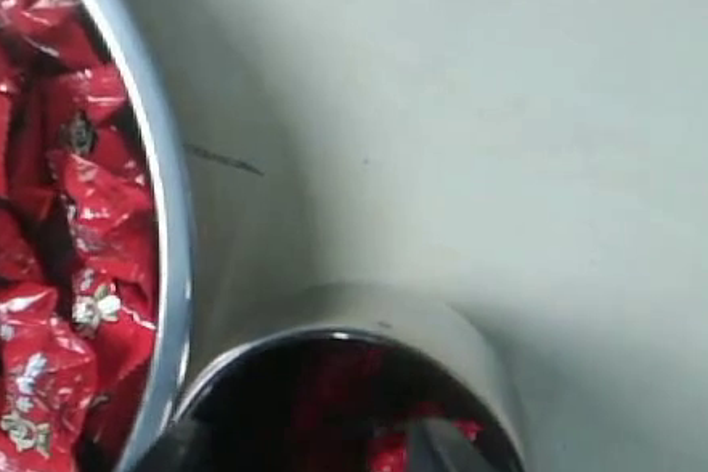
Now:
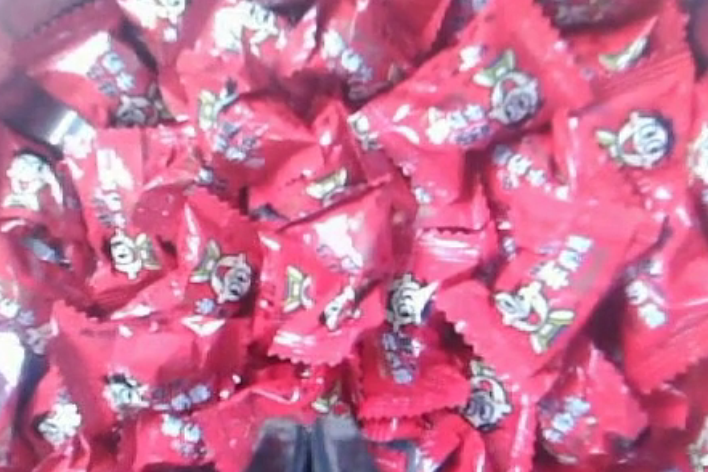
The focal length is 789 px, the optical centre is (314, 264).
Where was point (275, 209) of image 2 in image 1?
out of view
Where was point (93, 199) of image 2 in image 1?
out of view
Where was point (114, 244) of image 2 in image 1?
out of view
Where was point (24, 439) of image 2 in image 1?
out of view
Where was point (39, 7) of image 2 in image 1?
out of view
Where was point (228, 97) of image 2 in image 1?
out of view
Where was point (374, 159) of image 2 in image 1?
out of view
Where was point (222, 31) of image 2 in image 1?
out of view
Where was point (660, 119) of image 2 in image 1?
out of view
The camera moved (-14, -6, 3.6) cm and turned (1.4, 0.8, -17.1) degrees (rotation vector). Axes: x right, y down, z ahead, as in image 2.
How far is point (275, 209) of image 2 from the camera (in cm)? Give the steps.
Match in image 1: out of view, so can't triangulate
Depth by eye: about 18.1 cm
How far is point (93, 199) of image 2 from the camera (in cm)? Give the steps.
Match in image 1: out of view, so can't triangulate
Depth by eye: about 18.8 cm
